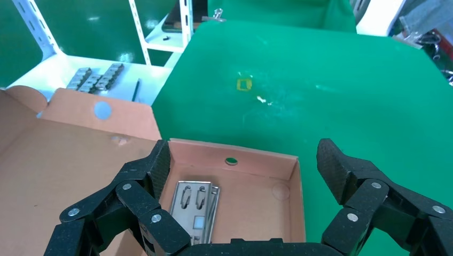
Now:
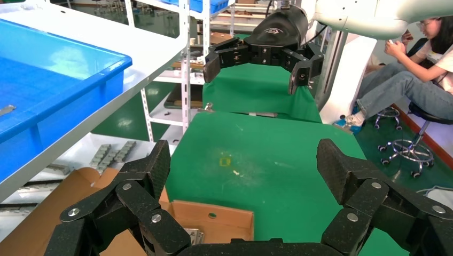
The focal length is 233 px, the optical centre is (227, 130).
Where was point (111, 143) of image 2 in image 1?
[92, 67]
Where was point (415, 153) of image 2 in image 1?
out of view
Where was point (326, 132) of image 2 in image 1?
[382, 46]
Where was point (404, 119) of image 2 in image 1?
[444, 46]
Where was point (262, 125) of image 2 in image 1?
[292, 36]
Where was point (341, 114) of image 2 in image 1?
hidden
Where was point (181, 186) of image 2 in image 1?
[184, 118]
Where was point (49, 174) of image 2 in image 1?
hidden
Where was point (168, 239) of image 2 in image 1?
on the gripper
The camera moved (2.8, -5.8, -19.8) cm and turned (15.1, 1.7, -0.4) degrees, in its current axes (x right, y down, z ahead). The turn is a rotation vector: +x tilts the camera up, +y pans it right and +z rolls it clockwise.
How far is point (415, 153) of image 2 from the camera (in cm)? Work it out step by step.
In image 1: out of view, so can't triangulate
Estimated depth ≈ 203.1 cm
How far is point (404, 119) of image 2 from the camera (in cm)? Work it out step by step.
In image 1: (444, 46)
Lens distortion: small
Without the rotation = (444, 46) rotated by (-15.1, -1.7, 0.4) degrees = (421, 113)
Shift in x = 421 - 404 = 17 px
Pixels from centre = 421 - 227 = 194 px
Depth = (focal length · move right - pixels from centre · move ahead) / shift = (233 · 2.8 - 194 · (-19.8)) / 17 = (652.4 - (-3841.2)) / 17 = 4493.6 / 17 = 264.3 cm
